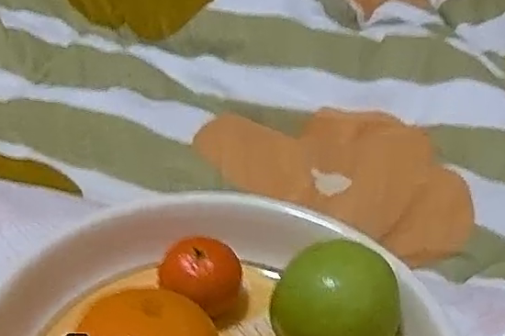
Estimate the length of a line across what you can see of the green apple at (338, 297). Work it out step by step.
Real span: about 5.2 cm
Edges: (272, 289), (401, 306)
Span in pixels = sqrt((401 - 272)^2 + (306 - 289)^2) = 130 px
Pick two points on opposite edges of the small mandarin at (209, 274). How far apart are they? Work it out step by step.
Real span: about 3.6 cm
Edges: (167, 250), (240, 292)
Span in pixels = sqrt((240 - 167)^2 + (292 - 250)^2) = 84 px
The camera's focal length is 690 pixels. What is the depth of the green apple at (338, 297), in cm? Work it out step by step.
Depth = focal length * real span / span in pixels = 690 * 5.2 / 130 = 27.6 cm
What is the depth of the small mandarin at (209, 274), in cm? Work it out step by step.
Depth = focal length * real span / span in pixels = 690 * 3.6 / 84 = 29.6 cm
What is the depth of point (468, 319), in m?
0.320
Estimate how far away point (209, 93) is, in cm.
76.3
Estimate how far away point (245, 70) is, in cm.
78.9
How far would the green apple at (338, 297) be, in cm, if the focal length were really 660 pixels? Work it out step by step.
Depth = focal length * real span / span in pixels = 660 * 5.2 / 130 = 26.4 cm
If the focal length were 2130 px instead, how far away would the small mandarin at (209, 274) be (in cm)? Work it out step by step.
Depth = focal length * real span / span in pixels = 2130 * 3.6 / 84 = 91.3 cm
